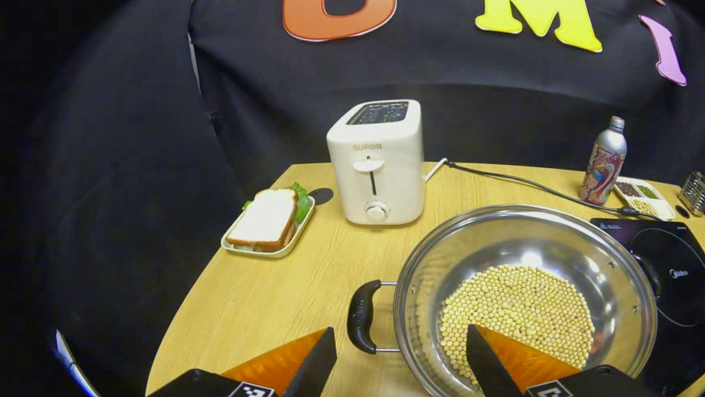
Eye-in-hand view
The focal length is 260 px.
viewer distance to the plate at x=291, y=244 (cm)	35.2
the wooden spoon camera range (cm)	Not in this picture
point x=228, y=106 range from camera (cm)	61.7
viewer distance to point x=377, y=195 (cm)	33.3
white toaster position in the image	x=377, y=159
